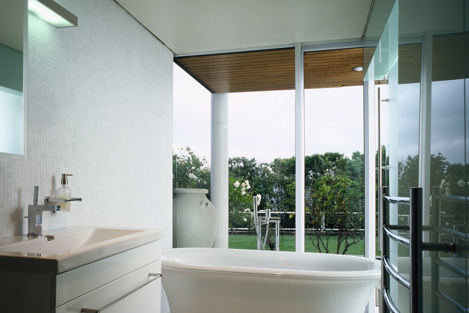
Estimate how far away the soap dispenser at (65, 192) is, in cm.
239.6
